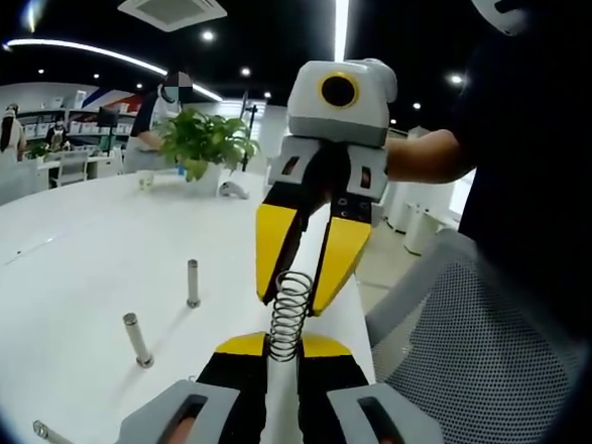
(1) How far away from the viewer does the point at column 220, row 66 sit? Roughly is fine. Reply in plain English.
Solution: Close to 327 cm.
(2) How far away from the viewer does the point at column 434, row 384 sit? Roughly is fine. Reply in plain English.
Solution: Close to 14 cm.
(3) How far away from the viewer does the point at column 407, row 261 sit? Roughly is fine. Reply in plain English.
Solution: Close to 281 cm.
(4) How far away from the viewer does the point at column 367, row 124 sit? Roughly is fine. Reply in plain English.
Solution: Close to 14 cm.
